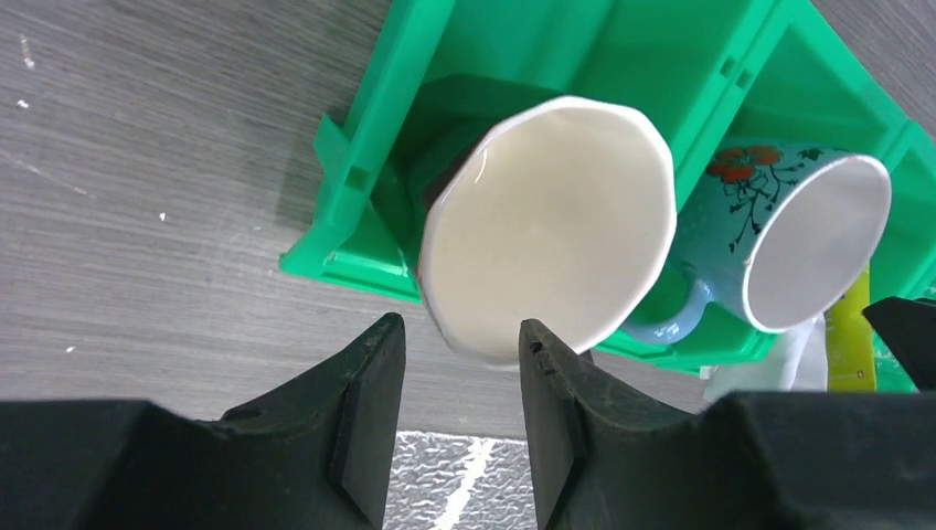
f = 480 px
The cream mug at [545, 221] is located 5 cm from the end effector's fingertips.
